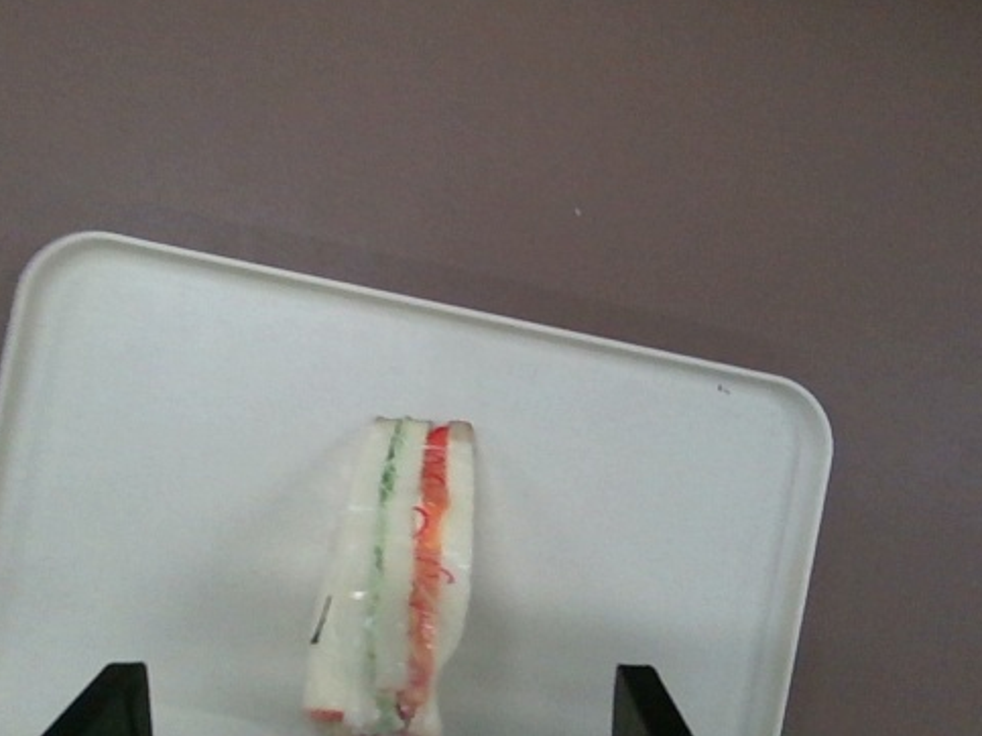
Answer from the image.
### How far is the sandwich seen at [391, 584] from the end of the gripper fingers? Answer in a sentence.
Measured from the fingertips, the sandwich seen at [391, 584] is 15.8 centimetres away.

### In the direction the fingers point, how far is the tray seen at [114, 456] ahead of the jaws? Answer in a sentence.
The forward offset of the tray seen at [114, 456] from the gripper's fingertips along the gripper's axis is 19.2 centimetres.

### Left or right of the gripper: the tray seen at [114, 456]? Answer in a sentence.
Horizontally, the tray seen at [114, 456] is offset from the gripper to the left.

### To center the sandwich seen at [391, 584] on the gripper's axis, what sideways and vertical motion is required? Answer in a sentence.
To line the gripper up with the sandwich seen at [391, 584] in its own frame, it should move 0.9 centimetres to the left and 3.9 centimetres down.

